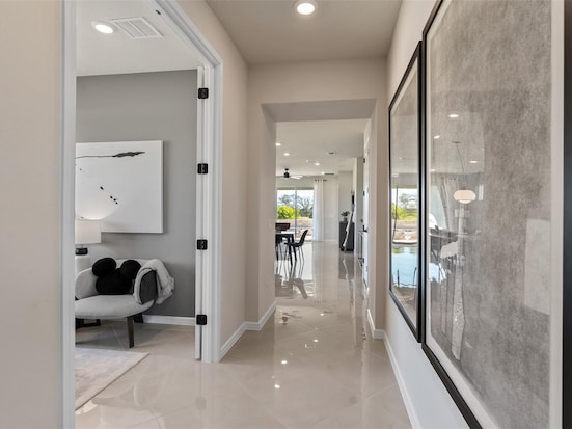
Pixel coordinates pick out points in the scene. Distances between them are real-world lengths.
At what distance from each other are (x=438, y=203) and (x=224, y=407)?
1829mm

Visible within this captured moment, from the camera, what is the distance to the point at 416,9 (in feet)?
6.11

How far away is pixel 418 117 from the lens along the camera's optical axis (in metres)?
1.64

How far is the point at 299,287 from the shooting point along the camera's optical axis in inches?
220

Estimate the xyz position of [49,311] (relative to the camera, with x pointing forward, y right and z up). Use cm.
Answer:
(112, -81, -33)

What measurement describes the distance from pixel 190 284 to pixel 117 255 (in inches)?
37.3

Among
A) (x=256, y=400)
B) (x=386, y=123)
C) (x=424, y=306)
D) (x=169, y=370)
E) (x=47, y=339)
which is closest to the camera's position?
(x=47, y=339)

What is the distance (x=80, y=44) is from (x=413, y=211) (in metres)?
3.30

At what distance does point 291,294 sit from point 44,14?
452 centimetres

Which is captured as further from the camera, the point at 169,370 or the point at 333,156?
the point at 333,156

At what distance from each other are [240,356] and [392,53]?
2.97 meters

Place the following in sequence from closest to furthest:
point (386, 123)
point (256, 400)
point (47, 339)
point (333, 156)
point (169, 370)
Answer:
point (47, 339)
point (256, 400)
point (169, 370)
point (386, 123)
point (333, 156)

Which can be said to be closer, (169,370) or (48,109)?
(48,109)

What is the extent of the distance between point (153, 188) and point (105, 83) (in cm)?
136

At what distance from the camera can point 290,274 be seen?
6675 millimetres

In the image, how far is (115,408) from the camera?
83.2 inches

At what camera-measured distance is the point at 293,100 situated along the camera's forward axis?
3425mm

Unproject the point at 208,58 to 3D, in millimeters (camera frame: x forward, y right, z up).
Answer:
(2604, -621, 1244)

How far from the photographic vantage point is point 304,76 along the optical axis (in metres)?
3.42

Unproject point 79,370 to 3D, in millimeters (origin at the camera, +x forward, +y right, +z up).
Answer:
(2605, -1641, -1239)

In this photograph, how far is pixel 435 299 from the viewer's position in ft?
4.51

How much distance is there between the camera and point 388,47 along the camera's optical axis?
3.04m

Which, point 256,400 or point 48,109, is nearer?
point 48,109
